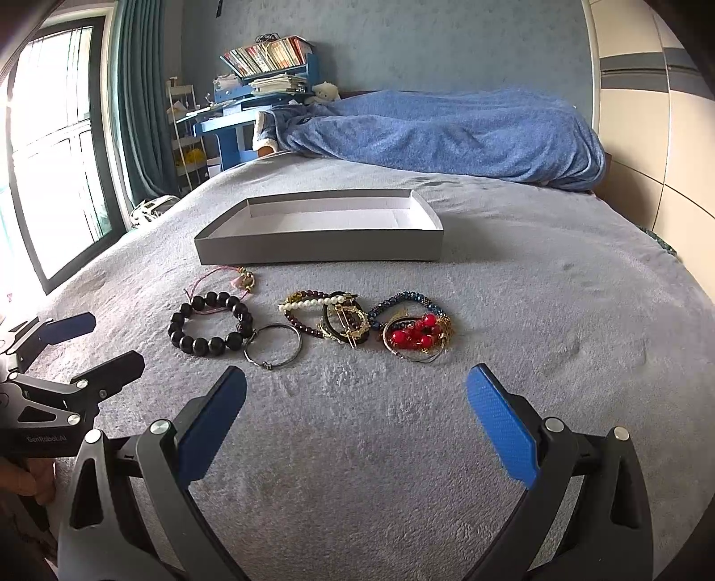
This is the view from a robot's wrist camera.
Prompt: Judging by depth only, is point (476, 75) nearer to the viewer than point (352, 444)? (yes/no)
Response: no

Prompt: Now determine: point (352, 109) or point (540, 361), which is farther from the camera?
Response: point (352, 109)

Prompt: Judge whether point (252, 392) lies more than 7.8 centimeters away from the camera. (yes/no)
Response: yes

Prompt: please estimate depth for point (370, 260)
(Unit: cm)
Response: roughly 30.1 centimeters

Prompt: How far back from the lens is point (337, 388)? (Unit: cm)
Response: roughly 16.8 centimeters

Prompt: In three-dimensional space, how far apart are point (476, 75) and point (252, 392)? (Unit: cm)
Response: roughly 189.6 centimeters

